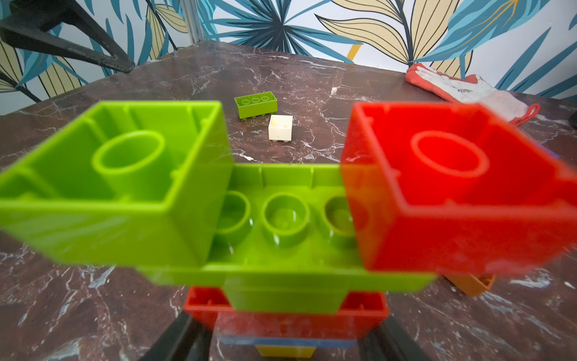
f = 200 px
Out of the spot at pixel 373,69 and the spot at pixel 316,95, closest to the camera is the spot at pixel 316,95.
The distance between the camera and the spot at pixel 89,51 comes out to 178 millimeters.
The spot at pixel 310,110 has a depth from the camera of 351 millimeters.
The depth of the spot at pixel 304,113 is 345 millimeters.
The depth of the spot at pixel 356,56 is 528 millimeters.
